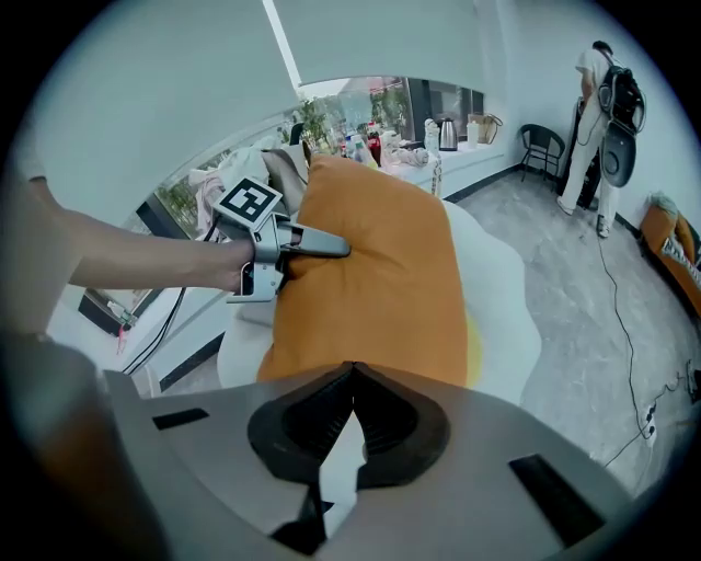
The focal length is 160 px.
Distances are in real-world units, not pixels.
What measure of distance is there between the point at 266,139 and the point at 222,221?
1.695ft

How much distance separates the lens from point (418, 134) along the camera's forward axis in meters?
0.934

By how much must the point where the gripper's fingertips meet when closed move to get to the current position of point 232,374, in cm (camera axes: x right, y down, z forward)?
(-29.4, 17.8, 21.4)

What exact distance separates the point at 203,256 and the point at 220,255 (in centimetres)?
2.2

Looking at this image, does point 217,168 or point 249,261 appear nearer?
point 249,261

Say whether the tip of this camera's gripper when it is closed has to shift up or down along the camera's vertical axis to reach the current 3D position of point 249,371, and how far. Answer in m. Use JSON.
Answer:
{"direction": "down", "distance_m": 0.169}

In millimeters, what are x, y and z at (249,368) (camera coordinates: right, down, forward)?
(-258, 216, 335)

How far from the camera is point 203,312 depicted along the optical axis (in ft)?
1.956

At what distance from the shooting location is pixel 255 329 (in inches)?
15.81

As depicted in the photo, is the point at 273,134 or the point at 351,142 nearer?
the point at 273,134

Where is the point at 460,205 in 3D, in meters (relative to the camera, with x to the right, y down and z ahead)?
(0.813, -0.578, 1.090)

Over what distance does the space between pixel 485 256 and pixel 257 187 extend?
546 millimetres

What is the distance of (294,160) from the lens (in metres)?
0.466

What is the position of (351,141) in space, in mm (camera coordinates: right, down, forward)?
(-18, -603, 598)

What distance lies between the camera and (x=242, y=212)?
163 millimetres

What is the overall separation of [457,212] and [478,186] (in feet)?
3.913

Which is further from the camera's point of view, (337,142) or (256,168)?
(337,142)

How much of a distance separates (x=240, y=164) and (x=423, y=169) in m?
0.844

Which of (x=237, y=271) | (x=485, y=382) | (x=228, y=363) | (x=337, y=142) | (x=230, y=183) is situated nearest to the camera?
(x=237, y=271)

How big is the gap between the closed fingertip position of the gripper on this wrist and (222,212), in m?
0.202

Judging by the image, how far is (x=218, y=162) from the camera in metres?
0.427

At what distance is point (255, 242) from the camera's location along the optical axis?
0.548 ft

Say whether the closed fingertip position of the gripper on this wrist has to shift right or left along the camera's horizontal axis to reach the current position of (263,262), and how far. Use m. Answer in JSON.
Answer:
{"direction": "left", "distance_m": 0.104}

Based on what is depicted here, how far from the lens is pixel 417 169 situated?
741mm

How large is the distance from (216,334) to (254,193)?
0.904 meters

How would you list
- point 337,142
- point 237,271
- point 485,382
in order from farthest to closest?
point 337,142
point 485,382
point 237,271

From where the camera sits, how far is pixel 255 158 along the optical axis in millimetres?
415
